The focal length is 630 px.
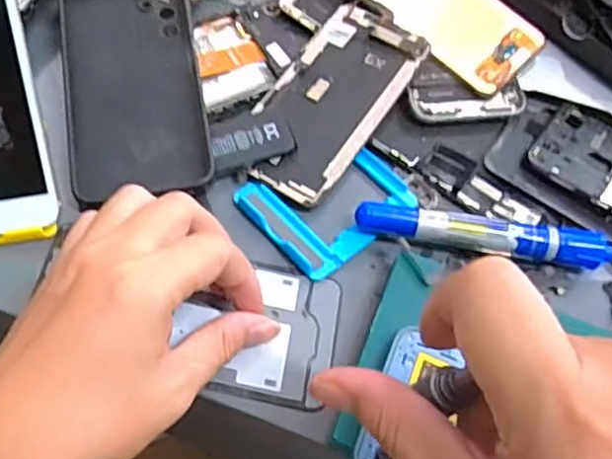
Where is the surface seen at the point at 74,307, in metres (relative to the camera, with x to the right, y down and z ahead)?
(-0.091, 0.031, 0.237)

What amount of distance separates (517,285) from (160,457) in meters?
0.668

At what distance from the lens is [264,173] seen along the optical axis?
0.363 metres

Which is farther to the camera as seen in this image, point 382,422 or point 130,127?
point 130,127

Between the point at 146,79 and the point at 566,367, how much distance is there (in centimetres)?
29.5

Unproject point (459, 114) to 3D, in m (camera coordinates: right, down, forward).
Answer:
(0.092, -0.070, 0.402)

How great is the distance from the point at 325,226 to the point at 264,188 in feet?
0.135

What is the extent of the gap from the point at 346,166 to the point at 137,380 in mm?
182

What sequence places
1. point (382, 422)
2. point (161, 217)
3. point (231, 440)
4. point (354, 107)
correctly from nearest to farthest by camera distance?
point (382, 422), point (161, 217), point (354, 107), point (231, 440)

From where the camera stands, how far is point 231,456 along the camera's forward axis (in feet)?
2.491

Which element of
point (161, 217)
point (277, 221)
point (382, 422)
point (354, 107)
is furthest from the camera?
point (354, 107)

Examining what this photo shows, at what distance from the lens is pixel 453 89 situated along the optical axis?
1.337ft

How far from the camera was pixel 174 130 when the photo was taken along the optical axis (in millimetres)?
365

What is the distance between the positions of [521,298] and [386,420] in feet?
0.209

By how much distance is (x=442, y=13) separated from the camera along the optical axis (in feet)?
1.382

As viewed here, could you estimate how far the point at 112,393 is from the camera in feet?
0.770

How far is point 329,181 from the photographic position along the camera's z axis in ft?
1.192

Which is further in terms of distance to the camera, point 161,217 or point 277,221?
point 277,221

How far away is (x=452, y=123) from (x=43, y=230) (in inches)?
9.82

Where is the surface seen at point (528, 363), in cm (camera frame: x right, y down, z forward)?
(5.6, 3.5, 16.8)

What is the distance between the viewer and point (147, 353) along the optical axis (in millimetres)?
243

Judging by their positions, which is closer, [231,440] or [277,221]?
[277,221]

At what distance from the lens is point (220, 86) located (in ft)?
1.271
